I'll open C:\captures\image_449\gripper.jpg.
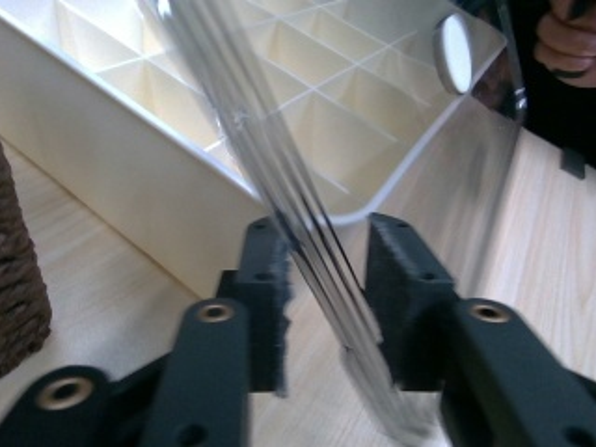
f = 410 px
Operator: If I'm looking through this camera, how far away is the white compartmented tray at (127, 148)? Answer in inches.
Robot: Roughly 4.9 inches.
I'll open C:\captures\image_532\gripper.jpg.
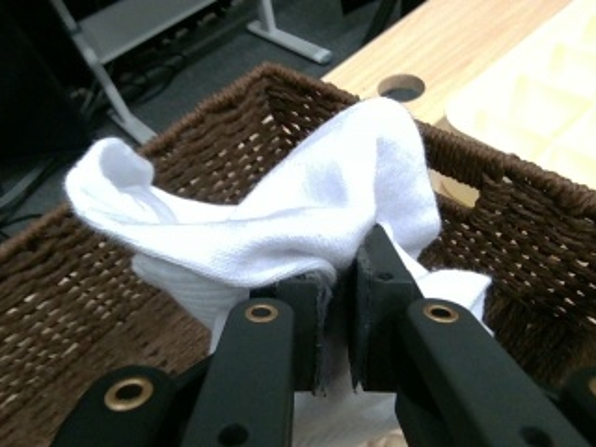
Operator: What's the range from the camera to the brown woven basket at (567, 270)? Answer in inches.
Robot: Roughly 8.6 inches.
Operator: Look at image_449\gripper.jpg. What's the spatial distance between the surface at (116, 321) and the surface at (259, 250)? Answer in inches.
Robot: Roughly 3.8 inches.
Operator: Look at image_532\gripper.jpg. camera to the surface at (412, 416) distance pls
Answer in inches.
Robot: Roughly 2.8 inches.
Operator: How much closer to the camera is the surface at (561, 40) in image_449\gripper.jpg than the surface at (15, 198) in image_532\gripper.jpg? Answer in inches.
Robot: 42.6 inches.
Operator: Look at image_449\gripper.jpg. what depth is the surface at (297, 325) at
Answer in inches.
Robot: Roughly 7.0 inches.
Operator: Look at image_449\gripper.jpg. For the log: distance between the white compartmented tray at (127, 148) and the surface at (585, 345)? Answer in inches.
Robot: Roughly 9.8 inches.
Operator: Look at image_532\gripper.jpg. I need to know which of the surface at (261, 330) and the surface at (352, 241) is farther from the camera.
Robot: The surface at (352, 241).
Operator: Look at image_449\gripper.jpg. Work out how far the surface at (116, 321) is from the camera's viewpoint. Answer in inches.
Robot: Roughly 6.0 inches.
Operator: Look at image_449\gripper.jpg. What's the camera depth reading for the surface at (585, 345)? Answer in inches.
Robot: Roughly 8.8 inches.
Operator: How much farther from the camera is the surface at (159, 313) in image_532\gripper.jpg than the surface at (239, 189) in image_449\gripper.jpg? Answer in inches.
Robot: 8.4 inches.
